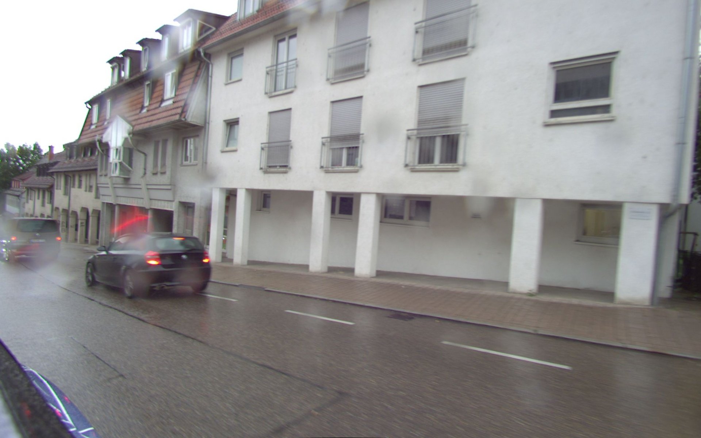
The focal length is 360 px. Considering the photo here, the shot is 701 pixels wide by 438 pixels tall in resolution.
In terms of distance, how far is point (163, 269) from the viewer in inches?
276

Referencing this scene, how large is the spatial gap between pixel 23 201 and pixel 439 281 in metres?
67.2

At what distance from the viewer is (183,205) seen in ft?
59.7

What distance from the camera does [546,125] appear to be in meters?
7.64

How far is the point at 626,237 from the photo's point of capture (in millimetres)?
8169

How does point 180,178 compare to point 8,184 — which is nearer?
point 180,178

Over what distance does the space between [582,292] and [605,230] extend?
1.52 meters

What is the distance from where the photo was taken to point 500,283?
9.64m

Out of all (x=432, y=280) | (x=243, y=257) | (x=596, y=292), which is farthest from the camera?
(x=243, y=257)

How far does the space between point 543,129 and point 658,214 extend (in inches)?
100

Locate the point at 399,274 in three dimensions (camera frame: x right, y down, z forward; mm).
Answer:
(1716, 1741, 11472)

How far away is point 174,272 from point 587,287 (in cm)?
906

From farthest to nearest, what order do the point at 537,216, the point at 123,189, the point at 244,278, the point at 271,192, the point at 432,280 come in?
the point at 123,189 → the point at 271,192 → the point at 244,278 → the point at 432,280 → the point at 537,216

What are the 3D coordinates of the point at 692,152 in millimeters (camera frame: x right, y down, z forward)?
(5933, -1093, 6232)

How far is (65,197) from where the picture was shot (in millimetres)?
37094

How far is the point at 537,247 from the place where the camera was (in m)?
7.72

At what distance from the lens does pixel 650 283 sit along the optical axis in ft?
21.7

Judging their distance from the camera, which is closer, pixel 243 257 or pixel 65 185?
pixel 243 257

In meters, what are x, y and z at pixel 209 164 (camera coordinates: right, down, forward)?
(-6.01, -2.31, 16.11)

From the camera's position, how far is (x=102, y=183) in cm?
2500

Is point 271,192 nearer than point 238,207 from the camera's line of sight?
Yes

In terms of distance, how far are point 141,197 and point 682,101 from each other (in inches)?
898

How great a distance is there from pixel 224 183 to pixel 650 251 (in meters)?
13.8
